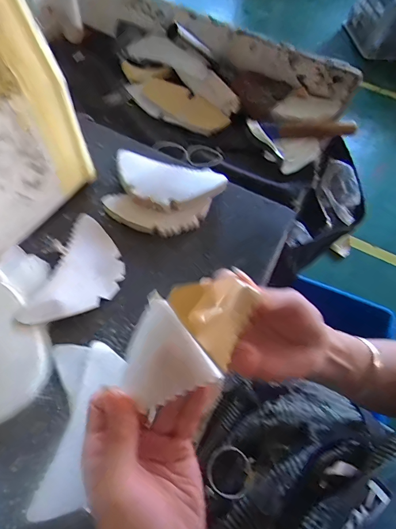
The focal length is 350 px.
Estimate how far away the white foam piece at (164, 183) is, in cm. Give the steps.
Edge pixels: (115, 161), (226, 186)
True span: about 15.0 cm
Span in pixels = sqrt((226 - 115)^2 + (186 - 161)^2) = 114 px
Distance = focal length * true span / span in pixels = 350 * 15.0 / 114 = 46.1 cm
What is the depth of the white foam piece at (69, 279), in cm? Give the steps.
Edge pixels: (91, 216), (22, 323)
True span: about 14.3 cm
Span in pixels = sqrt((91 - 22)^2 + (323 - 216)^2) = 127 px
Distance = focal length * true span / span in pixels = 350 * 14.3 / 127 = 39.4 cm
